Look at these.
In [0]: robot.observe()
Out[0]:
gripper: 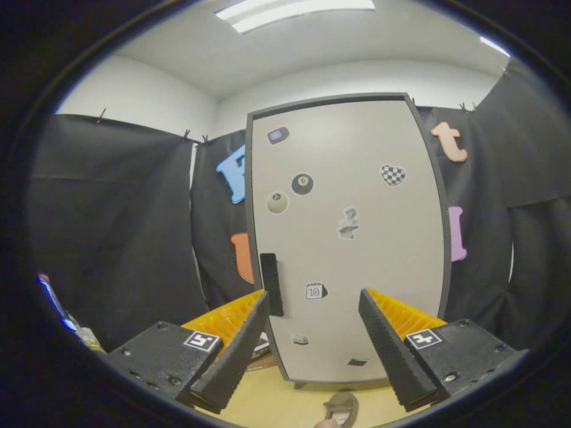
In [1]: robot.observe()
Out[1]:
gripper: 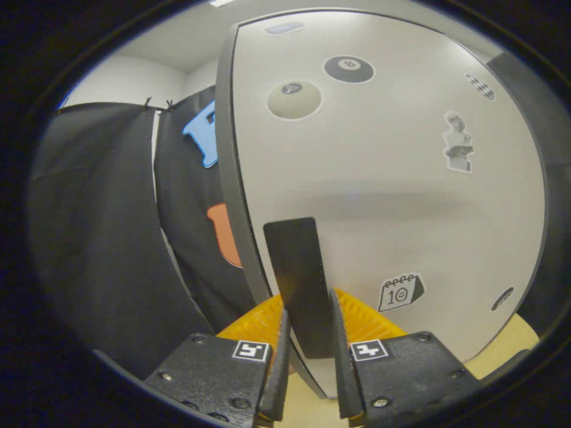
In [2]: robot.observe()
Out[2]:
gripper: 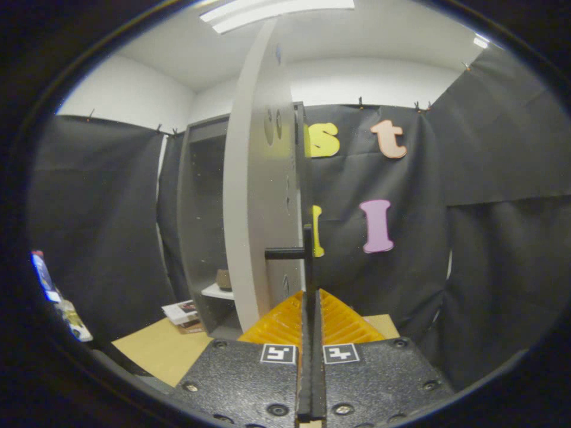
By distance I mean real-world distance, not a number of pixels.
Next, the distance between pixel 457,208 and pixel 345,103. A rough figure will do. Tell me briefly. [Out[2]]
Between pixel 457,208 and pixel 345,103, the distance is 102 cm.

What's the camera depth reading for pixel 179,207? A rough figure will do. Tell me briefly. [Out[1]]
The distance between the lens and pixel 179,207 is 79 cm.

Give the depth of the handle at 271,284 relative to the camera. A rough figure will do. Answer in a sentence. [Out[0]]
The distance between the camera and the handle at 271,284 comes out to 33 cm.

